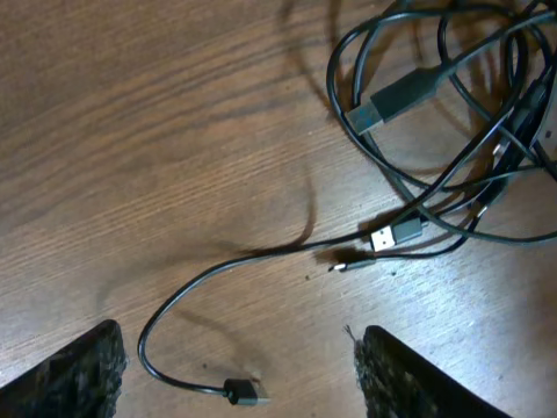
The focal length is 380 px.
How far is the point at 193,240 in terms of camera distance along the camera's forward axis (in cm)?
19.0

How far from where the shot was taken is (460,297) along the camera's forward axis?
0.250m

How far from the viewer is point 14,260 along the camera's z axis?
168 millimetres

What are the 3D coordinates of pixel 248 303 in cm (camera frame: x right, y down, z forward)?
(-1.7, 5.3, 20.9)

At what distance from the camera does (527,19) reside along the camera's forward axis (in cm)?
19.6

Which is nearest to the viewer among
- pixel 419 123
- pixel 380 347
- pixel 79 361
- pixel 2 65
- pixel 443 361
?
pixel 79 361

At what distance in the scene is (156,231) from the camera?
0.601 feet

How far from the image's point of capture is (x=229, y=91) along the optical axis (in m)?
0.174

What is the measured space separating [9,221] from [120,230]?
4.9 centimetres

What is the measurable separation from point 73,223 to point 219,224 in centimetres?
7.0

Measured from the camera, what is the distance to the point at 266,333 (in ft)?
0.716

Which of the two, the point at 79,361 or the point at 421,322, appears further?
the point at 421,322

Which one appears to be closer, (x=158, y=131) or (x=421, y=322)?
(x=158, y=131)

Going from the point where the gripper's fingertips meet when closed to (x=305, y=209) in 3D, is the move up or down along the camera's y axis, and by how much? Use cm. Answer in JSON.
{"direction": "up", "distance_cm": 3.3}

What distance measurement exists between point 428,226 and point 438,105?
69 mm

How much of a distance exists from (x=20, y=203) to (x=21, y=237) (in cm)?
1.6

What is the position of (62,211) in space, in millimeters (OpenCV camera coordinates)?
(-101, 1, 168)

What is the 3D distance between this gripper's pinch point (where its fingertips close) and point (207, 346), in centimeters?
12.8

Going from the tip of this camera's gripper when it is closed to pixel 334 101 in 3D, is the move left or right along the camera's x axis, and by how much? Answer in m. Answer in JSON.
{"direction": "right", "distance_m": 0.036}

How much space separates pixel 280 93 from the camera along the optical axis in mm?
180

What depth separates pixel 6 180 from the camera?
0.518 feet

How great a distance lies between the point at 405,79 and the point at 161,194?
0.134m

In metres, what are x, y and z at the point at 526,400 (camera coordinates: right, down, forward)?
(0.188, 0.146, 0.300)

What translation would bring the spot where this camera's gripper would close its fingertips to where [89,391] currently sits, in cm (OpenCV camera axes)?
(-3.0, 0.4, -2.1)

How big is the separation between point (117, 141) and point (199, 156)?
0.123 feet

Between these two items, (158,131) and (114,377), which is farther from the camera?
(158,131)

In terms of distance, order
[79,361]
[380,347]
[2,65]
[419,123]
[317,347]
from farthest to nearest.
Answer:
[317,347] > [419,123] > [2,65] > [380,347] > [79,361]
